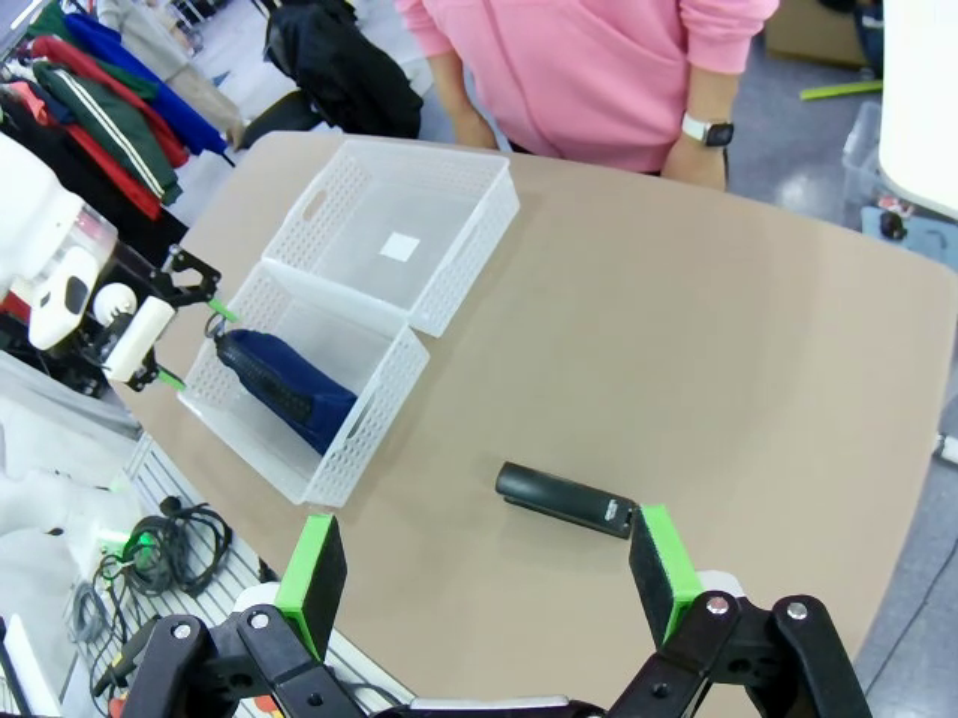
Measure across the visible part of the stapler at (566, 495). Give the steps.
Physical size ≈ 3.2 cm
Opposite edges: (559, 518), (571, 480)
Apparent size = √((571 - 559)² + (518 - 480)²) = 40 px
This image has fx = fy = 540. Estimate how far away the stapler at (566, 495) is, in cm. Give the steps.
Depth = focal length × physical size / apparent size = 540 × 3.2 / 40 = 43.2 cm
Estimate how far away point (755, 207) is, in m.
0.507
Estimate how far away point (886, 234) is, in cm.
86.5
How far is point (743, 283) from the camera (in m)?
0.482
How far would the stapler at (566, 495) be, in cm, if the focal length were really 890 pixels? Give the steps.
Depth = focal length × physical size / apparent size = 890 × 3.2 / 40 = 71.2 cm
